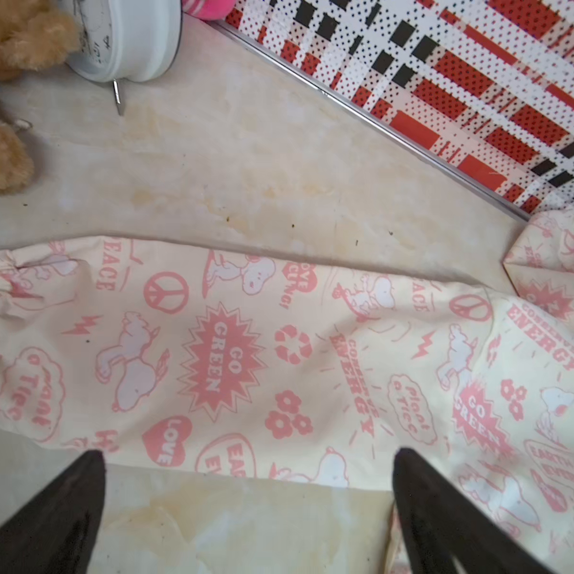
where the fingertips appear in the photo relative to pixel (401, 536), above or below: Above.
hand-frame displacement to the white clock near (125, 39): 8.4cm to the left, then 12.9cm up, then 20.8cm forward.
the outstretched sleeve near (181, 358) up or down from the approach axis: Down.
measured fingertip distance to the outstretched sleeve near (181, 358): 12.8cm.
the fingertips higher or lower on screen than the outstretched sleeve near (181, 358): Lower.
